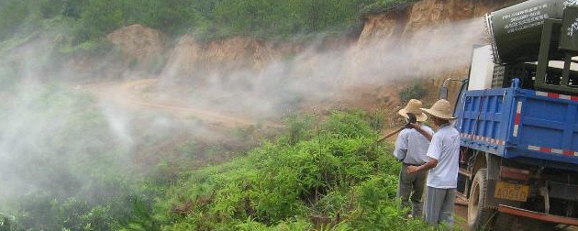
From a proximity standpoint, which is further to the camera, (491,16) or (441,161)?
(491,16)

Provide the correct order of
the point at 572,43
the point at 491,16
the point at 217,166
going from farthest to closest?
the point at 217,166, the point at 491,16, the point at 572,43

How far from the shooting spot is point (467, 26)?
75.3 ft

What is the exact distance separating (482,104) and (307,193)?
2.80 m

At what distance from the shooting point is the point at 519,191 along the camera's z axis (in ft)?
24.8

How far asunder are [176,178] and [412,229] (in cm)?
1241

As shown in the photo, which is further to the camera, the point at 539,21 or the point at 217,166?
the point at 217,166

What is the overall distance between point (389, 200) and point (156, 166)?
12.5 metres

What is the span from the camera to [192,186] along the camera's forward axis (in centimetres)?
1404

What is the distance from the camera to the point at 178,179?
16800 mm

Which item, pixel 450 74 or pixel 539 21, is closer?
pixel 539 21

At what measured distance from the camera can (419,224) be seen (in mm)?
5544

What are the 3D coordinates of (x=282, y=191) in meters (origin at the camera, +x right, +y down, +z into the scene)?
(-0.09, 0.99, 8.01)

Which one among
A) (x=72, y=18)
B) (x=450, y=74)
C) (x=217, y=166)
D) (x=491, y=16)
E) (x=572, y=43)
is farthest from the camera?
(x=72, y=18)

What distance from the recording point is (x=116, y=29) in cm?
4193

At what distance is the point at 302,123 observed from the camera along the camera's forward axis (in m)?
14.5

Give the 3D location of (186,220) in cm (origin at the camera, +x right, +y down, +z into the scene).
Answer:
(-120, 124, 714)

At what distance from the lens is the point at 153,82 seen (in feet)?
117

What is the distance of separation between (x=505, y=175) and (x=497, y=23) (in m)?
2.57

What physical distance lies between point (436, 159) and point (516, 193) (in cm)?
208

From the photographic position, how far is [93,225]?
13.0 metres

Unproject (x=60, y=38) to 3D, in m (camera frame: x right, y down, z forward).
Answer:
(-17.27, -5.85, 45.39)

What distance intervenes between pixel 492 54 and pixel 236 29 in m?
25.1
